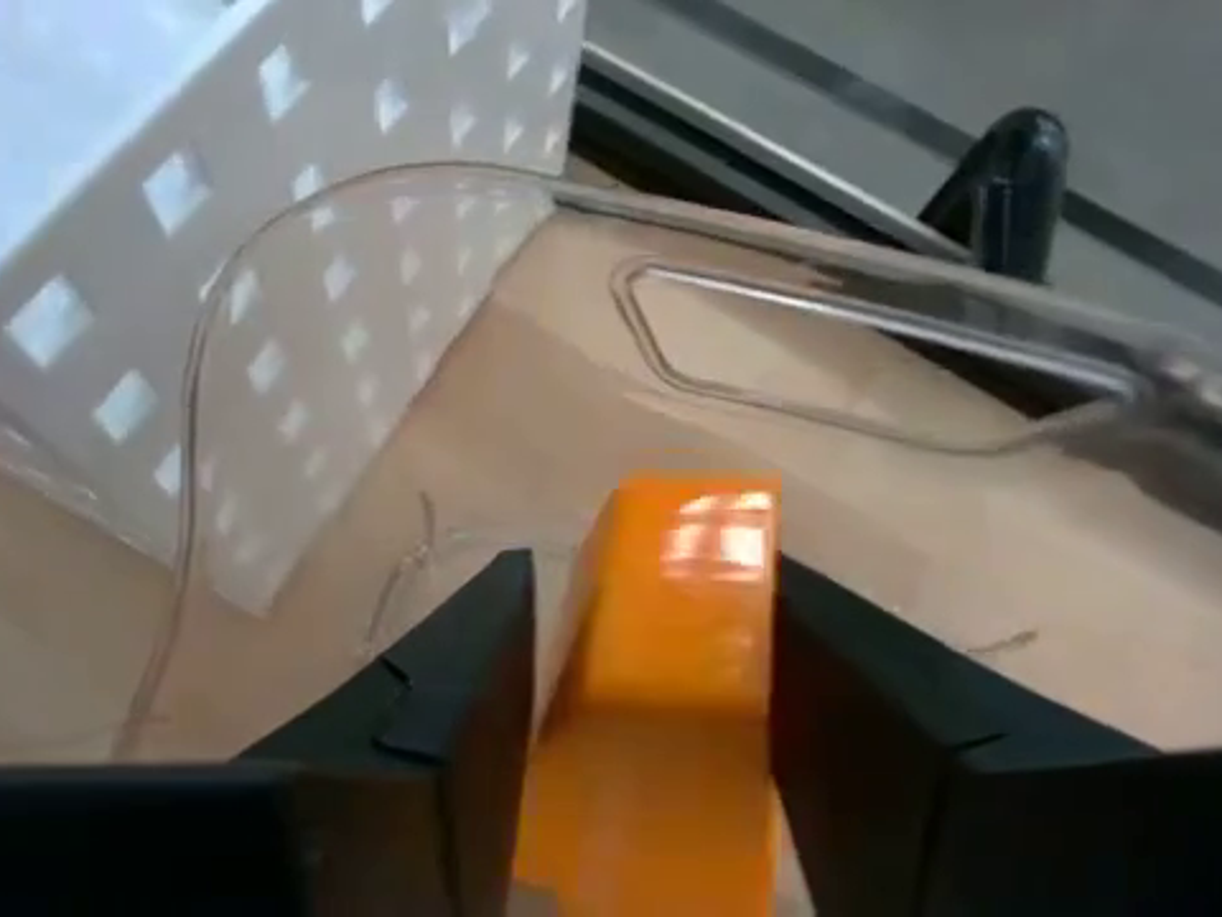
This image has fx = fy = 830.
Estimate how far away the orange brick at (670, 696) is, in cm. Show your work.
Actual size ~ 2.2 cm
Opposite edges: (556, 696), (770, 696)
Size in the image = 770 - 556 = 214 px
Depth = focal length * actual size / size in the image = 830 * 2.2 / 214 = 8.5 cm
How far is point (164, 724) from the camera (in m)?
0.174
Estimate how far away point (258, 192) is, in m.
0.109
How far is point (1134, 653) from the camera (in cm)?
20.2
